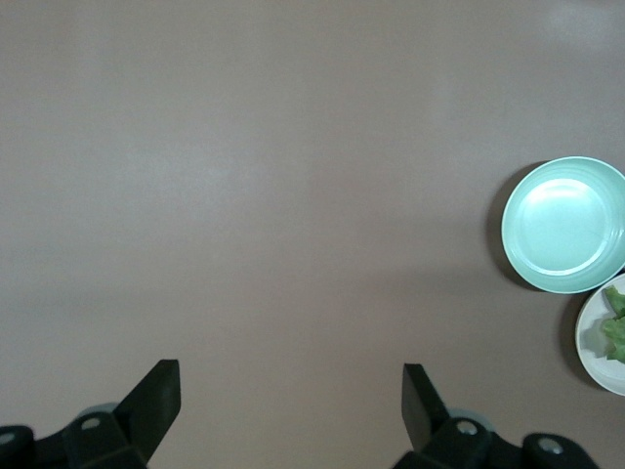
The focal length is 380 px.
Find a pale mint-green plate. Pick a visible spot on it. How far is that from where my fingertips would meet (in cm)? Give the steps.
Where the fingertips would meet: at (291, 381), depth ≈ 16.4 cm
Pale mint-green plate: at (563, 224), depth ≈ 56.0 cm
Forward = object depth - fingertip depth = 56.0 - 16.4 = 39.6 cm
Right of the fingertips ≈ 38.1 cm
Down from the fingertips ≈ -8.4 cm
Distance = √(forward² + right² + down²) = √(39.6² + 38.1² + (-8.4)²) = 55.6 cm
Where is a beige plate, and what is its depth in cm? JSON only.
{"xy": [594, 362], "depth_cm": 57.8}
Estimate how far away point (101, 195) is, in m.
0.573
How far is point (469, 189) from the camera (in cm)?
56.3
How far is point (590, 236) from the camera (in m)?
0.562
